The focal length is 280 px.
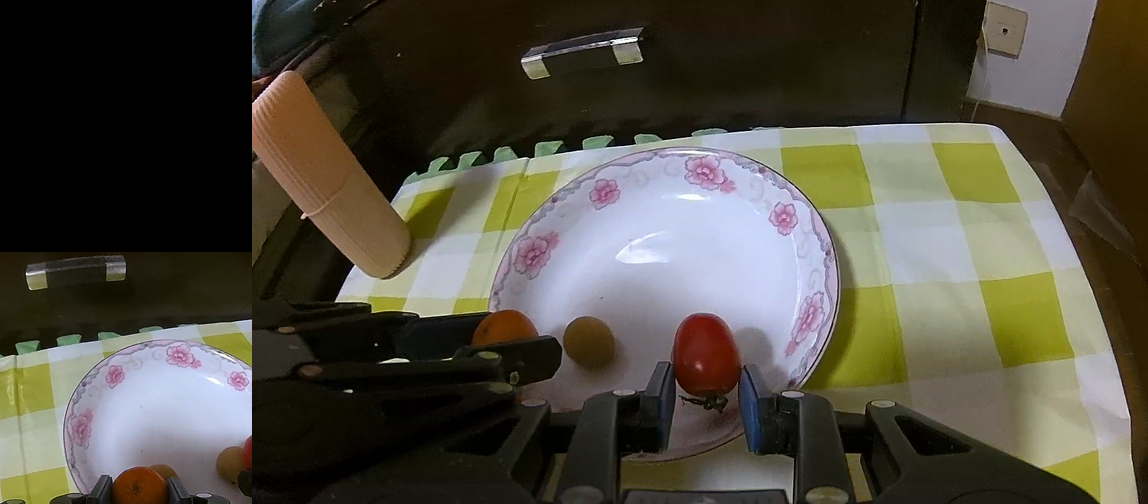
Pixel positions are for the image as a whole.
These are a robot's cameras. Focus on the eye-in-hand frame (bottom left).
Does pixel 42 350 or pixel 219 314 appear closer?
pixel 42 350

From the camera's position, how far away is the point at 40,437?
0.22 meters

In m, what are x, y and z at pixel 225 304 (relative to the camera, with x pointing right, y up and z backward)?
(0.116, 0.091, -0.314)

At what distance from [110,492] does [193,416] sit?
12.4cm

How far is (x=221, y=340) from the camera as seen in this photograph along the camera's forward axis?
1.004 ft

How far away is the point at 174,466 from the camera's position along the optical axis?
20.4 cm

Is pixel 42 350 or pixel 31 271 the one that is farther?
pixel 42 350

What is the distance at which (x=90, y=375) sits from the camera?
22.5cm

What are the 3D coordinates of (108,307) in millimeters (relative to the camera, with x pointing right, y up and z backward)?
(-20, 75, -291)

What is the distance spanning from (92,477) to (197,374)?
0.14m

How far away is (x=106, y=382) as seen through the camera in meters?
0.23

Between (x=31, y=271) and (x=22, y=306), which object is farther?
(x=22, y=306)

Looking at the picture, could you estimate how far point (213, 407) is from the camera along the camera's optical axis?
239mm

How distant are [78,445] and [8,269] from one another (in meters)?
0.17

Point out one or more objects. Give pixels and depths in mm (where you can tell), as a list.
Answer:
- orange [139, 495]: 131 mm
- clear handle [75, 271]
- small tan-green fruit [229, 463]: 189 mm

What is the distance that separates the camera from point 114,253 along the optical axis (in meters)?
0.25

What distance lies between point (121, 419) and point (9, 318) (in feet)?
0.52

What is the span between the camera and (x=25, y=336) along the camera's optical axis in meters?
0.29
